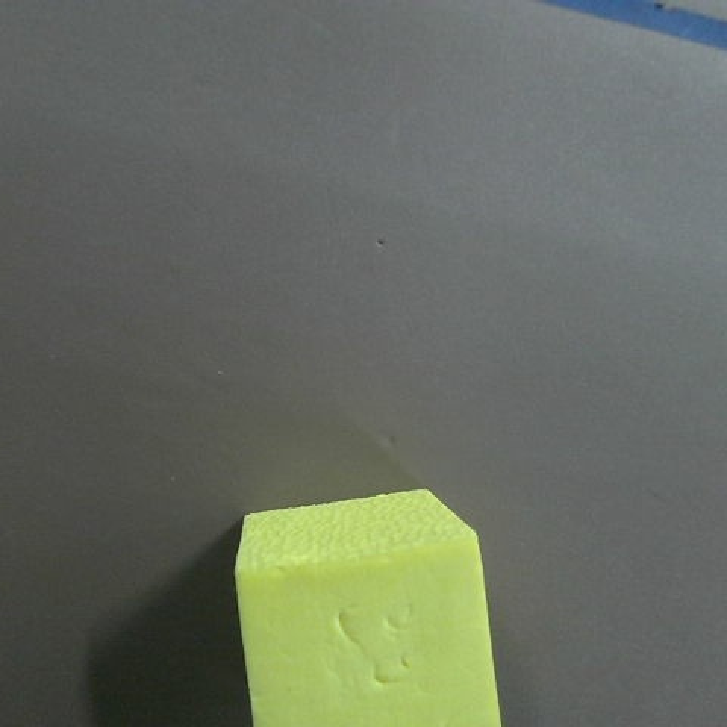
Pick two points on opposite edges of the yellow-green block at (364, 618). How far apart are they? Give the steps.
Real span ≈ 5.9 cm
Edge pixels: (243, 632), (485, 605)
Apparent span = √((485 − 243)² + (632 − 605)²) = 244 px
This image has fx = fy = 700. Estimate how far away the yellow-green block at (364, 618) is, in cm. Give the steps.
Depth = focal length × real span ÷ apparent span = 700 × 5.9 ÷ 244 = 16.9 cm
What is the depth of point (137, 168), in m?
0.226
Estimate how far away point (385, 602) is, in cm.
17.0
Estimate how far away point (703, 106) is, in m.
0.236
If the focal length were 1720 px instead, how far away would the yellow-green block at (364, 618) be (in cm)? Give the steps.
Depth = focal length × real span ÷ apparent span = 1720 × 5.9 ÷ 244 = 41.6 cm
